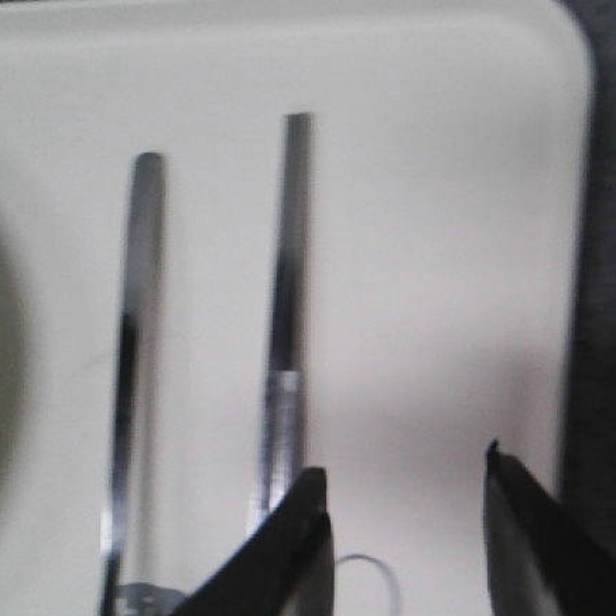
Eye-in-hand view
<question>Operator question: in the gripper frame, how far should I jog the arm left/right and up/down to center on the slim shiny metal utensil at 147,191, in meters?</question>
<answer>left 0.079; up 0.034</answer>
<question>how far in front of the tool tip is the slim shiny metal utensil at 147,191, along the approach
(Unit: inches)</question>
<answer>4.5</answer>
